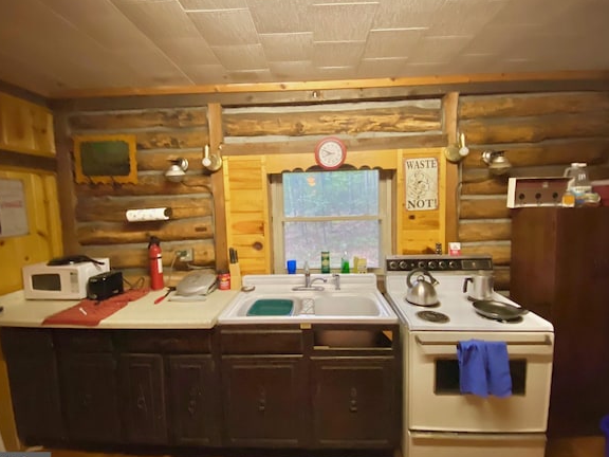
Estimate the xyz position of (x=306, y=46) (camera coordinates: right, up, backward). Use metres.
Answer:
(0.01, 1.06, -1.74)

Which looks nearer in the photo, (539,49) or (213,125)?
(539,49)

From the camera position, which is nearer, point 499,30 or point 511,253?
point 499,30

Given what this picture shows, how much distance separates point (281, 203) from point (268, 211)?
0.54 ft

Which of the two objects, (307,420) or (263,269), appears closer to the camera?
(307,420)

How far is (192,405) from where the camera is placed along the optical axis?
6.22 ft

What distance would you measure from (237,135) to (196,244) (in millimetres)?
959

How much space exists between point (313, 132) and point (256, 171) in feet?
1.82

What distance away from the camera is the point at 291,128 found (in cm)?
240

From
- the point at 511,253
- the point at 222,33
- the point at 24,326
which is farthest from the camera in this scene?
the point at 511,253

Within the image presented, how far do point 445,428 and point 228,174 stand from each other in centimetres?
224

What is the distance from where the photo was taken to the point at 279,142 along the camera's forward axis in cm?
242

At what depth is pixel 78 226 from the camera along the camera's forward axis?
2511mm

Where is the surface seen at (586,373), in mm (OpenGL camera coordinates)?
(1846, -951, -1972)

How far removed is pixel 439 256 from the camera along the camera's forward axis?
7.48 ft

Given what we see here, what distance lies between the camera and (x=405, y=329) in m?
1.75

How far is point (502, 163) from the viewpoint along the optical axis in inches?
86.8

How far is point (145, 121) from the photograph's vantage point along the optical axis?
2.42m

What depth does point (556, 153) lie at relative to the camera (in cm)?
230

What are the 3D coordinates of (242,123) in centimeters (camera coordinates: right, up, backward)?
(-50, 85, -241)

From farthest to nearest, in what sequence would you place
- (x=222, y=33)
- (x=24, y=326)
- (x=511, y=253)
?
(x=511, y=253)
(x=24, y=326)
(x=222, y=33)

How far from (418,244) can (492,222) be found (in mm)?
616

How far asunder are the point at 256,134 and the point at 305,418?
6.69 ft
